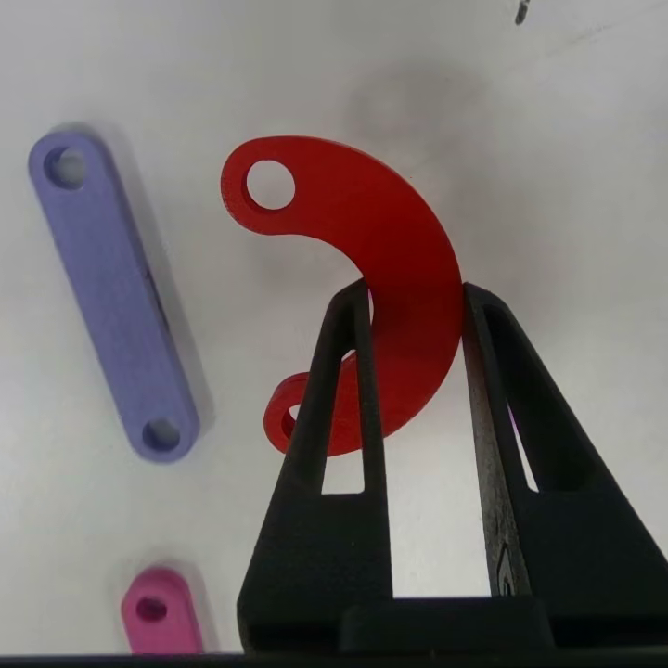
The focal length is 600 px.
How long is the purple strip?
1. 6.0cm 2. 8.7cm
2
Work out how far the red curve seen at (362, 224) is from the purple strip seen at (112, 296).
1. 15.2cm 2. 64.3cm 3. 31.3cm 4. 7.4cm
4
What would you say the width of the purple strip is?
2.0cm
Distance of the red curve from the lens?
1. 19.5cm 2. 11.6cm
2
